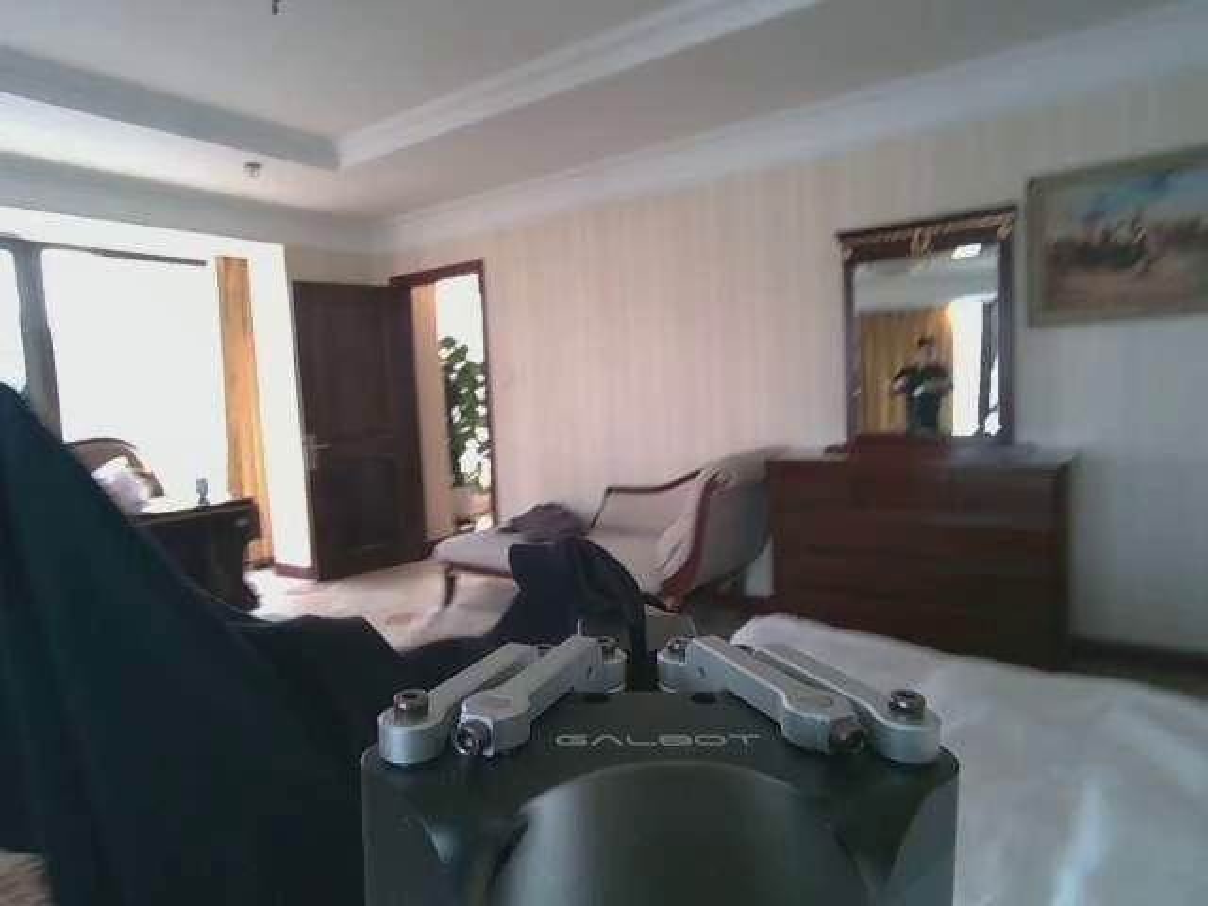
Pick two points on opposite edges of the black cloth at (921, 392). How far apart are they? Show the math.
Physical size ≈ 27.4 cm
Endpoints: (921, 367), (921, 431)
Size in the image = 431 - 367 = 64 px
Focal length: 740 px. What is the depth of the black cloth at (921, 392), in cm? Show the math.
Distance = focal length · physical size / size in the image = 740 · 27.4 / 64 = 316.8 cm
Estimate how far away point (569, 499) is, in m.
4.363
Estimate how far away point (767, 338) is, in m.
3.556
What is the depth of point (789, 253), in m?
3.442
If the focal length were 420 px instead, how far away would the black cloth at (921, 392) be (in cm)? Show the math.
Distance = focal length · physical size / size in the image = 420 · 27.4 / 64 = 179.8 cm
